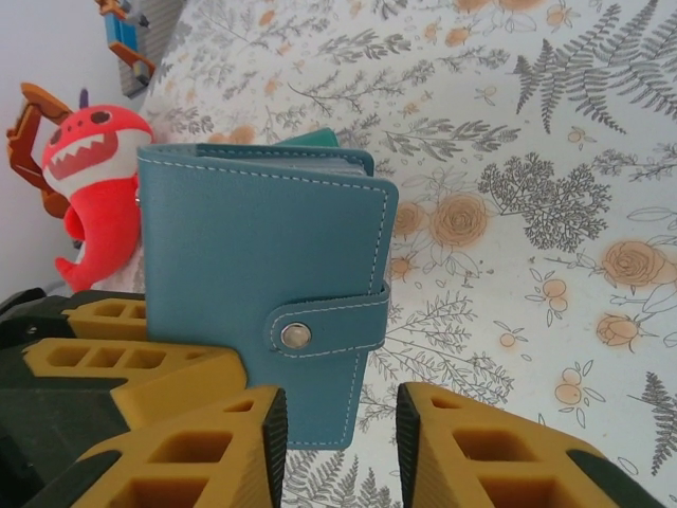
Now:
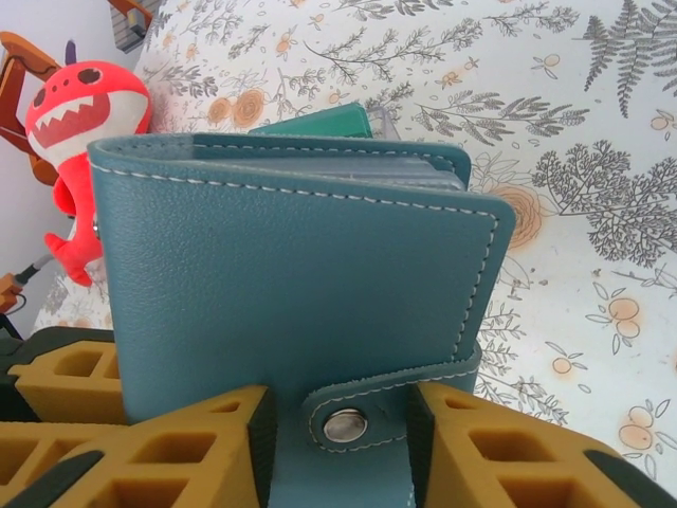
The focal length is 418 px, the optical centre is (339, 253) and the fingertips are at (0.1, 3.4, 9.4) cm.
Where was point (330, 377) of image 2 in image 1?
[286, 299]
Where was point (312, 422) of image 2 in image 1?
[273, 332]
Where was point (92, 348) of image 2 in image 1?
[118, 302]
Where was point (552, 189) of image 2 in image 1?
[494, 194]
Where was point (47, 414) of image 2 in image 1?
[92, 336]
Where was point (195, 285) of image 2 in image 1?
[199, 233]
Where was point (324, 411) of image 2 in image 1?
[281, 323]
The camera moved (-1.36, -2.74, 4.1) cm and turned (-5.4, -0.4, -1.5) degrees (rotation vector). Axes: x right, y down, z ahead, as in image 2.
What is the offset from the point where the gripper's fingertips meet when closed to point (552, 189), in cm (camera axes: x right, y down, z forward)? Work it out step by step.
In image 1: (494, 194)
Lens distortion: small
Without the rotation = (494, 194) rotated by (5.4, 0.4, 1.5) degrees = (502, 157)
Parallax in x = 502 - 552 = -50 px
Pixels from centre = 502 - 339 = 163 px
Depth = (focal length · move right - pixels from centre · move ahead) / parallax = (418 · (-1.36) - 163 · 4.1) / (-50) = (-568.48 - 668.3) / (-50) = -1236.78 / (-50) = 24.7 cm
Right of the camera = (x - centre x) · depth / focal length = (552 - 339) · 24.7 / 418 = 12.6 cm
Down from the camera = (y - centre y) · depth / focal length = (189 - 253) · 24.7 / 418 = -3.8 cm
Offset = (right, down, depth) - fingertips = (12.6, -3.8, 24.7) - (0.1, 3.4, 9.4) = (12.5, -7.2, 15.3) cm
If I closed now, would that point be between the fingertips? no
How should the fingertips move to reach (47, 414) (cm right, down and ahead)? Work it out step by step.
In image 1: (92, 336)
Lens distortion: small
Without the rotation = (92, 336) rotated by (5.4, 0.4, 1.5) degrees = (98, 289)
Parallax in y = 289 - 414 = -125 px
Pixels from centre = 289 - 253 = 36 px
Depth = (focal length · move down - pixels from centre · move ahead) / parallax = (418 · (-2.74) - 36 · 4.1) / (-125) = (-1145.32 - 147.6) / (-125) = -1292.92 / (-125) = 10.3 cm
Right of the camera ≈ -7.3 cm
Down from the camera ≈ 4.1 cm
Offset = (right, down, depth) - fingertips = (-7.3, 4.1, 10.3) - (0.1, 3.4, 9.4) = (-7.4, 0.7, 0.9) cm
If I closed now, would that point be between the fingertips? no
